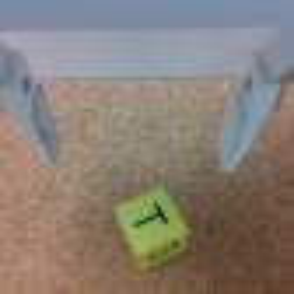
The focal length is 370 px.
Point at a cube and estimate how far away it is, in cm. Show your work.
Pixel: (152, 225)
Edge pixels: (126, 240), (179, 213)
Apparent span = √((179 - 126)² + (240 - 213)²) = 59 px
True span ≈ 3.5 cm
Distance from the camera = focal length · true span / apparent span = 370 · 3.5 / 59 = 21.9 cm
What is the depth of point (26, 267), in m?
0.24
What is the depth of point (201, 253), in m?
0.24
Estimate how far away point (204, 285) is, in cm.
23.2
